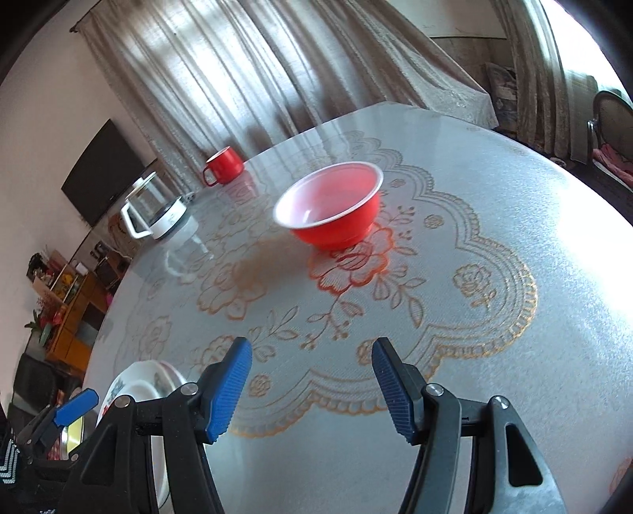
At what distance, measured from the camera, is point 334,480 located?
11.1cm

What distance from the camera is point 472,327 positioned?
0.455 feet

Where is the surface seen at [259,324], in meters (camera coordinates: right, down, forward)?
(-0.048, 0.046, 0.226)

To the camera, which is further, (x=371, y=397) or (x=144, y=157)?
(x=144, y=157)

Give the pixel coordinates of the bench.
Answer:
[603,148]

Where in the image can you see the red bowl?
[330,208]

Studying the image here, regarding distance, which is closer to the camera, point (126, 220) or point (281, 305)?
point (281, 305)

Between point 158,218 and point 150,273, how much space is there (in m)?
0.182

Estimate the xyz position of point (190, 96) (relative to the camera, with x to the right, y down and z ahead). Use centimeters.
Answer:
(-83.6, -125.3, 119.1)

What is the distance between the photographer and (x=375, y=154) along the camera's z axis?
0.359 m

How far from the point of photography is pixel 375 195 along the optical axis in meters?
0.198

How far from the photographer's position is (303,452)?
0.132m

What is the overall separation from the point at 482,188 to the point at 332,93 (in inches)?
62.57

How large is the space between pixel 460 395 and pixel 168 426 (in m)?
0.152

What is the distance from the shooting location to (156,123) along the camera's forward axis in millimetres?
1281

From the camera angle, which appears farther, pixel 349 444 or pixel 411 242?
pixel 411 242

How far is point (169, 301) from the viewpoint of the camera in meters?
0.341

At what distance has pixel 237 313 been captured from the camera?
0.250m

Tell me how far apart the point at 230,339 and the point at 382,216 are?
205 mm
